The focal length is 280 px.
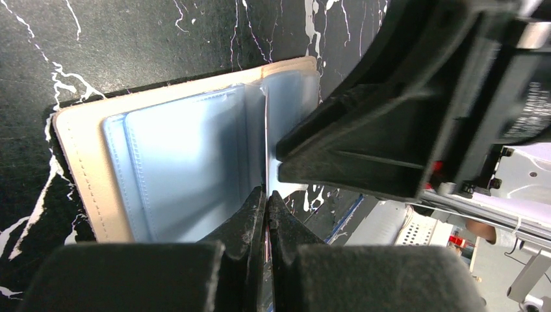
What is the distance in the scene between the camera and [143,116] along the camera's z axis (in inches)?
4.30

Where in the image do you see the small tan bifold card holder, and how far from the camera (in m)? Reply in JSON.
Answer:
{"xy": [78, 169], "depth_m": 0.098}

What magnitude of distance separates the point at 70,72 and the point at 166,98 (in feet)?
0.11

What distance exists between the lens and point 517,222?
26.08 inches

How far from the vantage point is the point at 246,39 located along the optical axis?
0.483 ft

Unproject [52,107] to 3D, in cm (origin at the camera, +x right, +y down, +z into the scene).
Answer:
(-7.1, -1.7, 9.0)

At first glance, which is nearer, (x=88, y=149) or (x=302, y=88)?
(x=88, y=149)

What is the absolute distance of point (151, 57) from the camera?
0.362ft

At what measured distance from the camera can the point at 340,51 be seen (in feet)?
0.76

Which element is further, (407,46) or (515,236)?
(515,236)

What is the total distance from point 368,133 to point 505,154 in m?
0.36

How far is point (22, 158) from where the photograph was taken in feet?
0.29

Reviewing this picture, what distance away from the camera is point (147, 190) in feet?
0.39

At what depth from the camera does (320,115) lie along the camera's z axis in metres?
0.17

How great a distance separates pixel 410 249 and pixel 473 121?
130mm

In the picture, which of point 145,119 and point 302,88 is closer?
point 145,119

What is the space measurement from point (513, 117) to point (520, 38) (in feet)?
0.15

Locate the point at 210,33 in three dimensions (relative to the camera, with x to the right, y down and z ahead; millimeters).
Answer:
(-27, -58, 129)
